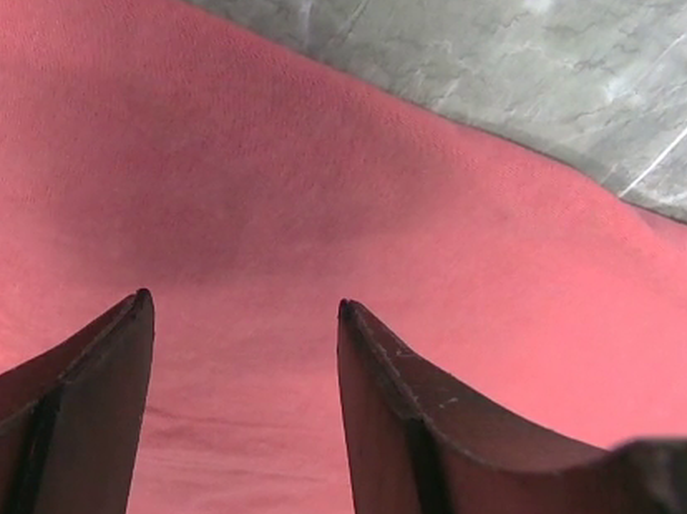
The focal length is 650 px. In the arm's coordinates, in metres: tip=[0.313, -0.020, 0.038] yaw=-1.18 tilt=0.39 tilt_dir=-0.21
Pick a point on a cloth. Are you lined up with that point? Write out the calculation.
Cloth: pixel (0, 138)
Where the gripper would land: (224, 245)
Gap right in the picture: about -0.050 m
Gap up in the picture: about 0.036 m
Picture right, in the arm's axes = (cos(yaw), sin(yaw)) = (cos(-1.18), sin(-1.18)) = (0.381, -0.925)
Picture up, in the arm's axes = (-sin(yaw), cos(yaw)) = (0.925, 0.381)
Move = gap right * picture right + gap up * picture up = -0.050 * (0.381, -0.925) + 0.036 * (0.925, 0.381) = (0.014, 0.060) m
New position = tip + move = (0.313, -0.020) + (0.014, 0.060) = (0.327, 0.040) m
Distance to move = sqrt(0.014^2 + 0.060^2) = 0.062 m
Lined up (within 0.02 m)? 0.062 >= 0.02, so no
